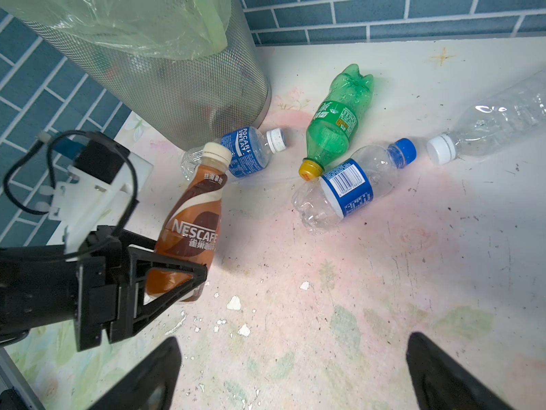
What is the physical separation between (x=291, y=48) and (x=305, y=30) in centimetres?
4.8

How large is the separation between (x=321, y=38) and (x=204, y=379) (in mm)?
589

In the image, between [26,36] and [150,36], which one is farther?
[26,36]

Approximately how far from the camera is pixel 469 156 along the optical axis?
0.882ft

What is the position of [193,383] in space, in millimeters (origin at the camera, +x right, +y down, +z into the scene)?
(-100, 212, 293)

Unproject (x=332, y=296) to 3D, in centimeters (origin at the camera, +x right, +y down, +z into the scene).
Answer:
(7.2, 10.2, 26.8)

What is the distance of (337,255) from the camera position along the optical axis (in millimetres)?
284

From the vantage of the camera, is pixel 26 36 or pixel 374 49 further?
pixel 26 36

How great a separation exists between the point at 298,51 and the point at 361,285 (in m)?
0.429

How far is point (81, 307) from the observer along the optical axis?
169 millimetres

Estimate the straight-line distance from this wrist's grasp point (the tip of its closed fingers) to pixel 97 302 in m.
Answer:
0.158

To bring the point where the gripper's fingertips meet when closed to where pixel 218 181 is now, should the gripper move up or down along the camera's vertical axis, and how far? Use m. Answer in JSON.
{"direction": "up", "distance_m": 0.078}

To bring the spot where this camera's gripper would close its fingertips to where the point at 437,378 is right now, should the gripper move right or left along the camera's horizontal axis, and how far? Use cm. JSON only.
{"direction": "right", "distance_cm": 4.4}

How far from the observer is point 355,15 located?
41.6 cm

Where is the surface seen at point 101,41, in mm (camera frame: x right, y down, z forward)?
(-168, -150, 250)

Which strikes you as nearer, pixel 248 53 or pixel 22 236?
pixel 248 53

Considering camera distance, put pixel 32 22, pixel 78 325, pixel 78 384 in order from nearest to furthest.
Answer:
pixel 78 325 → pixel 32 22 → pixel 78 384

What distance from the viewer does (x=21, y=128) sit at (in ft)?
1.693

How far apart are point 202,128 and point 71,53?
0.156 m

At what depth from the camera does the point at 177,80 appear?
31.3 cm

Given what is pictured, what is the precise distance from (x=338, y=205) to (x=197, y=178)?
160 mm

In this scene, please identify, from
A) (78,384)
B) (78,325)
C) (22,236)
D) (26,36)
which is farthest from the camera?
(22,236)

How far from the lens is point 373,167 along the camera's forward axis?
0.867 ft

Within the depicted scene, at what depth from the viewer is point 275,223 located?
336 mm

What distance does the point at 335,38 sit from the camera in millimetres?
466

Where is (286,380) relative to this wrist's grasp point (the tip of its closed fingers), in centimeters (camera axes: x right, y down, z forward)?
(0.9, 13.1, 16.1)

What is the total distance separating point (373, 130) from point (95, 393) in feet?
1.770
